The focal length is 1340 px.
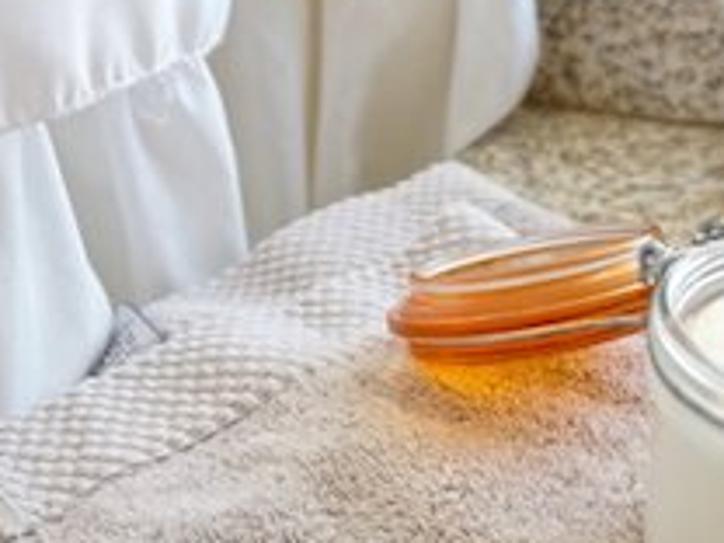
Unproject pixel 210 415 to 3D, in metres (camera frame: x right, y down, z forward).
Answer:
(-0.05, 0.05, 0.48)

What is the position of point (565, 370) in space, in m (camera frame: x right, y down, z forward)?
(0.08, 0.04, 0.50)

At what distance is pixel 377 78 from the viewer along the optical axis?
30.2 inches

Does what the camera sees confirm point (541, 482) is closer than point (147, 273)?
Yes

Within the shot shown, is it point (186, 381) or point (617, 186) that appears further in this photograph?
point (617, 186)

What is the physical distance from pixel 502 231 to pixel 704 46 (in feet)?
0.80

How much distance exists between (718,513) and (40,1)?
10.7 inches

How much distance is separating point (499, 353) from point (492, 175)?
0.85 feet

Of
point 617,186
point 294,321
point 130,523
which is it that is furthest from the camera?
point 617,186

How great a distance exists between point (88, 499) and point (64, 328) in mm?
134

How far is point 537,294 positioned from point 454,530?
11cm

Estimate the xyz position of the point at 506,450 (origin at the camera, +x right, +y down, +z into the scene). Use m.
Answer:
(0.05, 0.06, 0.46)

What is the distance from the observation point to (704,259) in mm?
414

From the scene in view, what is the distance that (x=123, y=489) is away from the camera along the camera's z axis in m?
0.44

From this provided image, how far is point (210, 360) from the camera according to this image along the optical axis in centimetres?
50

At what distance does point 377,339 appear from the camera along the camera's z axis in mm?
521

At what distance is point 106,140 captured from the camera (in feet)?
1.94

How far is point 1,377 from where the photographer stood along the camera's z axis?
52 centimetres

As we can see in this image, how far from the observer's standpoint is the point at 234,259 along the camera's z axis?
654mm

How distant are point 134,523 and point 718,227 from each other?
222 mm

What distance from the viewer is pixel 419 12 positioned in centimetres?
76

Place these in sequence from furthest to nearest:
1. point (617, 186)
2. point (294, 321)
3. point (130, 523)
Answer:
1. point (617, 186)
2. point (294, 321)
3. point (130, 523)

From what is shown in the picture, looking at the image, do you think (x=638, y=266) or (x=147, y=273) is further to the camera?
(x=147, y=273)
